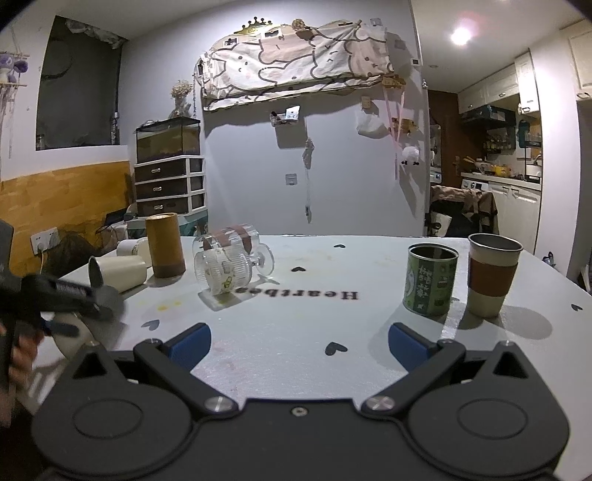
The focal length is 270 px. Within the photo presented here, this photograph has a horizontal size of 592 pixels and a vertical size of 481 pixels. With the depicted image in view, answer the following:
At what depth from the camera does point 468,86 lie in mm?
2228

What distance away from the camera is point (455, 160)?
113.52 inches

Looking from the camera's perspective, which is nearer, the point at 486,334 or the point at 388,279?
the point at 486,334

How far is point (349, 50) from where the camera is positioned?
1.012 metres

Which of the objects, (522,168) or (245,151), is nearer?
(245,151)

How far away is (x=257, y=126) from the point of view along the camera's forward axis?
4.046 feet

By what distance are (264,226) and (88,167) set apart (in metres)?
1.032

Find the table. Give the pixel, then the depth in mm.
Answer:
[296, 369], 261 mm

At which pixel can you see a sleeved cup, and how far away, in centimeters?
(490,273), 29.1 centimeters

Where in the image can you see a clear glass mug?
(229,264)

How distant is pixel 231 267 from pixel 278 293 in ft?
0.278

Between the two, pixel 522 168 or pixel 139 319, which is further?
pixel 522 168

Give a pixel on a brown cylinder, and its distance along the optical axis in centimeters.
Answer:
[165, 246], 48.5 centimeters

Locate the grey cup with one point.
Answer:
(109, 300)

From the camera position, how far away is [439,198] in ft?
4.100

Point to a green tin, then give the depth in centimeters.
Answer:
[431,279], 32.2 centimeters

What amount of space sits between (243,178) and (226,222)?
25.6 centimetres

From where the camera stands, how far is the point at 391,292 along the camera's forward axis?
0.415m

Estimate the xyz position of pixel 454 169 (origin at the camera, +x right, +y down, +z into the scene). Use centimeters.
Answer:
(189.8, -107.9, 291.0)

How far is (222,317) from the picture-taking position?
0.361 metres

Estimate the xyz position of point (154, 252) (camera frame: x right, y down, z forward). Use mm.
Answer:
(-287, -9, 484)

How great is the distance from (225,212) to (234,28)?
104.8 centimetres

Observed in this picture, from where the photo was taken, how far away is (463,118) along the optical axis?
2569 mm
